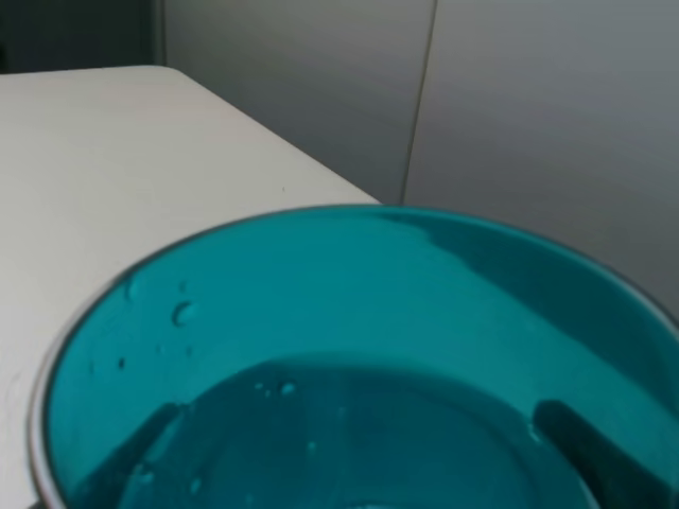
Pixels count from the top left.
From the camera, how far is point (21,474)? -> ~22.3 centimeters.
